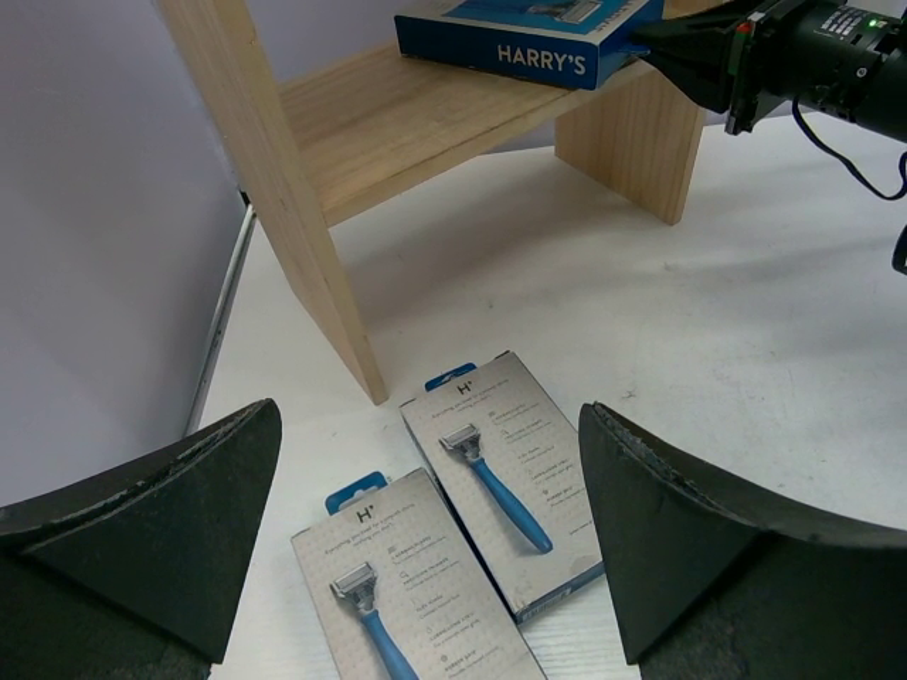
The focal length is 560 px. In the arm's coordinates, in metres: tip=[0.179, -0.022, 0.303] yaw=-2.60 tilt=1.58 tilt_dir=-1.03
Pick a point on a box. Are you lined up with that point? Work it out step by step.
Box: pixel (530, 446)
Where the gripper would land if lowered vertically: (495, 640)
Gap right in the image ≈ 0.032 m
Gap up in the image ≈ 0.135 m
Image right, in the arm's axes = (cos(yaw), sin(yaw)) = (cos(-2.60), sin(-2.60)) = (-0.857, -0.516)
Image up, in the arm's axes = (-sin(yaw), cos(yaw)) = (0.516, -0.857)
Move = gap right · image right + gap up · image up = 0.032 · (-0.857, -0.516) + 0.135 · (0.516, -0.857) = (0.042, -0.132) m
Goal = tip + move = (0.179, -0.022) + (0.042, -0.132) = (0.221, -0.154) m
Distance to move = √(0.042² + (-0.132)²) = 0.139 m
Lined up (within 0.02 m)? 0.139 ≥ 0.02, so no
